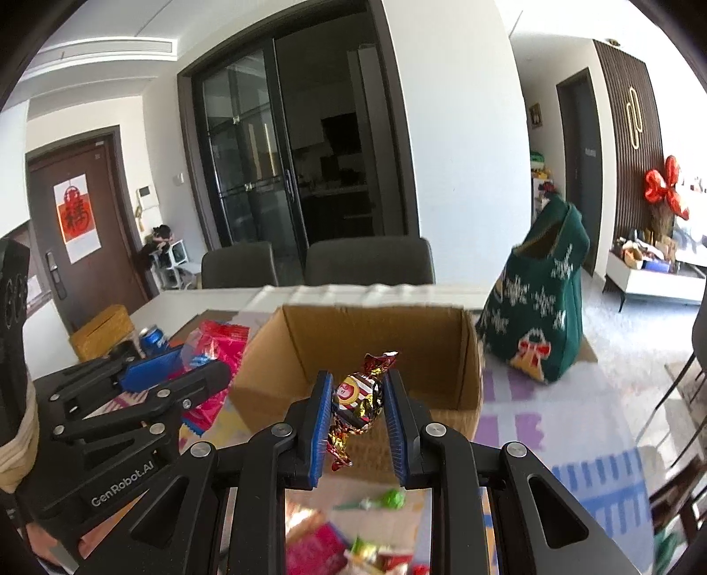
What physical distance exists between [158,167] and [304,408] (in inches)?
99.17

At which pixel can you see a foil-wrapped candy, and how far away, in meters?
(357, 405), 0.109 meters

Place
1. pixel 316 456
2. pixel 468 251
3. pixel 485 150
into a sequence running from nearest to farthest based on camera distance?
pixel 316 456 < pixel 485 150 < pixel 468 251

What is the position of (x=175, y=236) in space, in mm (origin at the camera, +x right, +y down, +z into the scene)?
(-1535, -571, 1872)

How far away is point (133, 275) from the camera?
1.777 meters

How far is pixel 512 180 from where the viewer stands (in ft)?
3.528

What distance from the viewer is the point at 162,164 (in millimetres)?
1580

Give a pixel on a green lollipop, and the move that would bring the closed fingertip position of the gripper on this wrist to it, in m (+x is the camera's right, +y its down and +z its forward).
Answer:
(391,499), offset (0.033, 0.159, 0.093)

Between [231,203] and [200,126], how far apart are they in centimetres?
69.0

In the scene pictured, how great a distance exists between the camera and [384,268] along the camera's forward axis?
2.397 ft

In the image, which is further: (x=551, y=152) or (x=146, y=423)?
(x=551, y=152)

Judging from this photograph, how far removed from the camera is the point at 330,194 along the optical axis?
2.766 meters

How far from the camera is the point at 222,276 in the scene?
974 mm

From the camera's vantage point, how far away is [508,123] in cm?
93.5

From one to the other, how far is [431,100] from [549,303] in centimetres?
119.3

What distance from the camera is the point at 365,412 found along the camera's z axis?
0.358 feet

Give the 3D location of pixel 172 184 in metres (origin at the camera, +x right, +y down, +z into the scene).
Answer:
(-1.477, -0.956, 1.647)

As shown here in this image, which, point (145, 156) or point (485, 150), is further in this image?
point (145, 156)

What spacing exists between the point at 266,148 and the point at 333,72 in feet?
2.791
